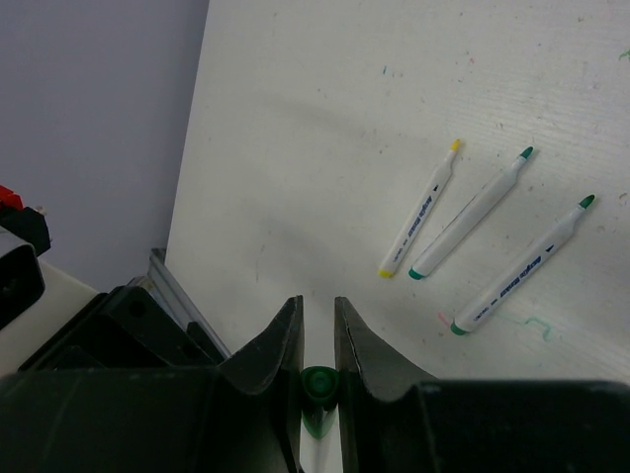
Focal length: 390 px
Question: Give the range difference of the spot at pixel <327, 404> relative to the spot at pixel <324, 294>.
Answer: about -9.7 inches

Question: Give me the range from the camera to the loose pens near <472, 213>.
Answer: about 9.5 inches

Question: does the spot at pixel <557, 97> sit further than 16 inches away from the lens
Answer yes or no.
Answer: no

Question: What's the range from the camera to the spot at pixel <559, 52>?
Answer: about 8.3 inches

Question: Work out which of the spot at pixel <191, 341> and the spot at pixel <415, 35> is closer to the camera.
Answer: the spot at pixel <191, 341>

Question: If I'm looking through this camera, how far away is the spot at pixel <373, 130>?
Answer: about 12.4 inches

